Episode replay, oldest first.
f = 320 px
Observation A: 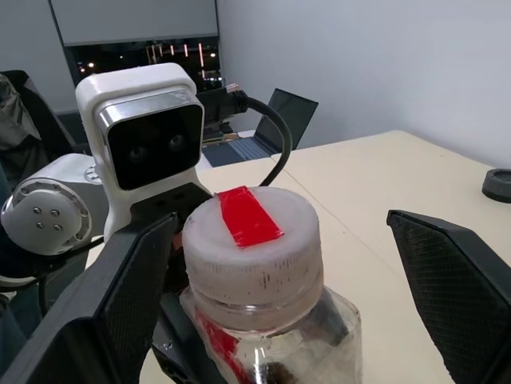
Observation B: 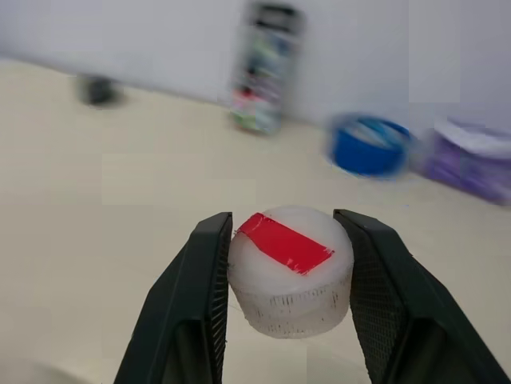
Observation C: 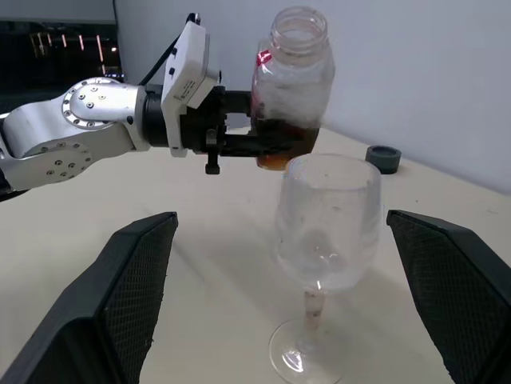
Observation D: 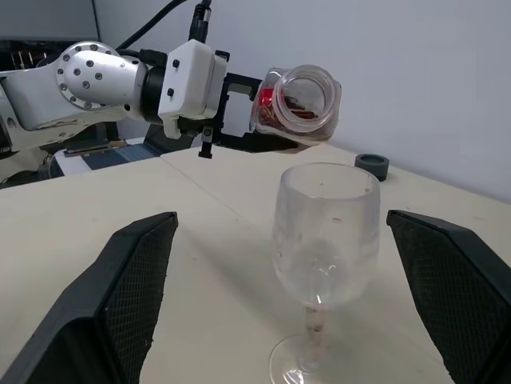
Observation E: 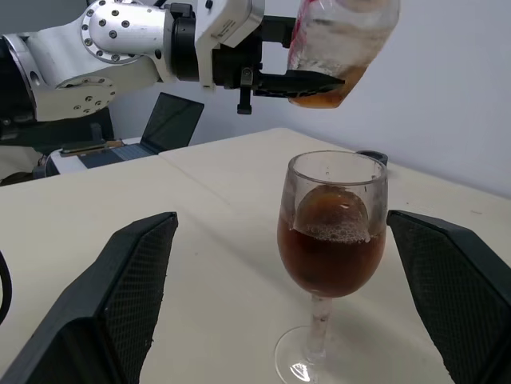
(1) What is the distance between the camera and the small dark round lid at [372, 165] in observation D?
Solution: ~54.4cm
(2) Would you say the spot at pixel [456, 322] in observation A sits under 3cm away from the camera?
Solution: no
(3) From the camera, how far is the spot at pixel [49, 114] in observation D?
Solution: ~24.7cm
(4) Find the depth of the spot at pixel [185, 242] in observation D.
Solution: ~40.6cm
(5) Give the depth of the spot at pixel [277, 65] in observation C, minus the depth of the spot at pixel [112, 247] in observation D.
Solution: 14.9cm
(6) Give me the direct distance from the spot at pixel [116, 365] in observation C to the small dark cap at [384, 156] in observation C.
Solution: ~54.7cm
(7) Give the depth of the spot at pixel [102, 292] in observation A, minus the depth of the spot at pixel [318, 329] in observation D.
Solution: -18.2cm
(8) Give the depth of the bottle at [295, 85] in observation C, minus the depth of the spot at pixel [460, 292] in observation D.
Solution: 15.7cm
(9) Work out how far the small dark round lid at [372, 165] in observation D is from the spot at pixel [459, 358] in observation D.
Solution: ~51.2cm
